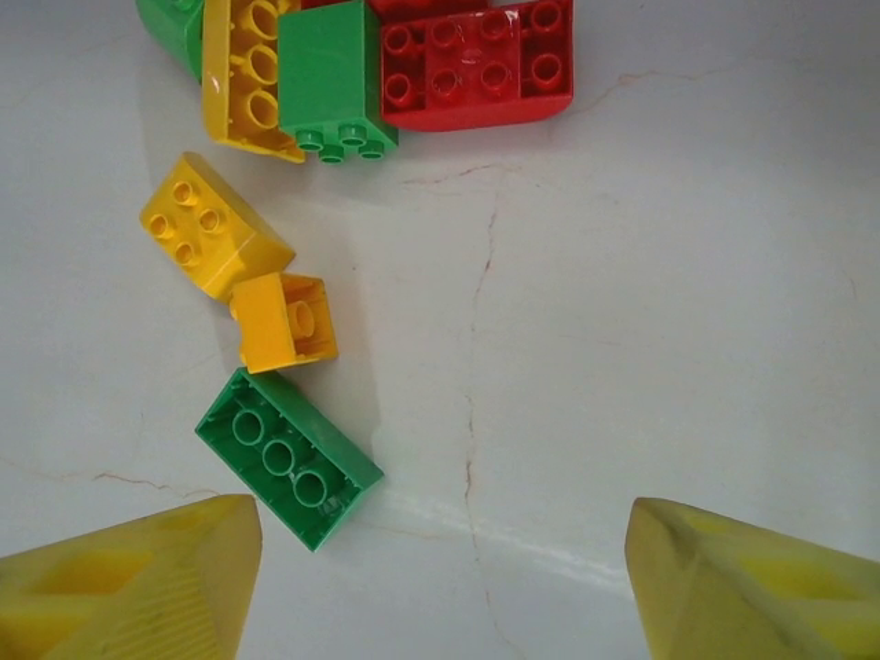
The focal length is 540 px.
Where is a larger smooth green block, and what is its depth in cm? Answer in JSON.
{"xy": [292, 457], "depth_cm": 19.5}
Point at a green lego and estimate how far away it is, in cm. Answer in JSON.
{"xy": [327, 44], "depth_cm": 17.3}
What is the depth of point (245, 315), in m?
0.18
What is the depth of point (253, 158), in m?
0.22
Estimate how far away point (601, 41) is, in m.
0.18
